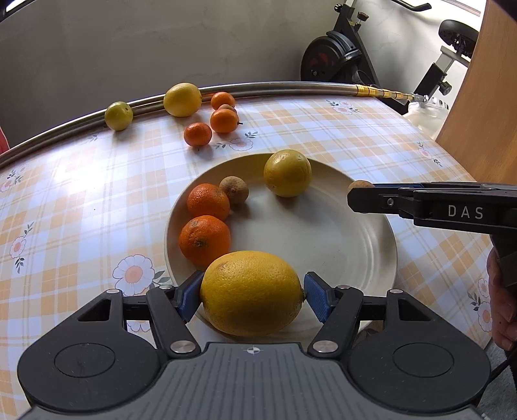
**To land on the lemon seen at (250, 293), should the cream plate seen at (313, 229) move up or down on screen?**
Down.

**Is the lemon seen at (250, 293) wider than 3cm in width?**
Yep.

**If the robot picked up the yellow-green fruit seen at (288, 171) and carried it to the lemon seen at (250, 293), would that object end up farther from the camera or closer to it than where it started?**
Closer.

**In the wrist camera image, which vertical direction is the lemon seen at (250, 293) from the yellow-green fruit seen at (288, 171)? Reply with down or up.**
Down.

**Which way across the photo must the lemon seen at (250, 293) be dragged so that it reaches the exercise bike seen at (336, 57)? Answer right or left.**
Right.

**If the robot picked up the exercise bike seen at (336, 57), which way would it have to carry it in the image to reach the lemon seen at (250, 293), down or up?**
Down.

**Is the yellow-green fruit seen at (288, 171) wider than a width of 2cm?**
Yep.

